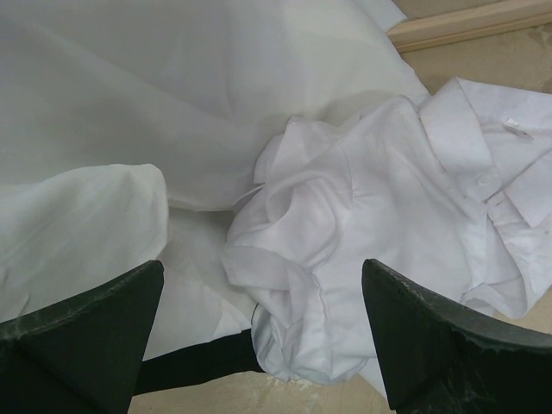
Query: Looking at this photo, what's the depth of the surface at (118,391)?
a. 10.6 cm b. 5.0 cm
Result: a
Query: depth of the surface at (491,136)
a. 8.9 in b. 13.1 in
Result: b
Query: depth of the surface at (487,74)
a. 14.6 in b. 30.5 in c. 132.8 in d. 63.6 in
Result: a
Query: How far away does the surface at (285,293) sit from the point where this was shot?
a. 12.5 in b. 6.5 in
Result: a
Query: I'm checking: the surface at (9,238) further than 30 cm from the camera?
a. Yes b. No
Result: b
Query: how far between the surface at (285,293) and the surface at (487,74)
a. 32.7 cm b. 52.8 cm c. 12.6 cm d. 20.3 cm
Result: a
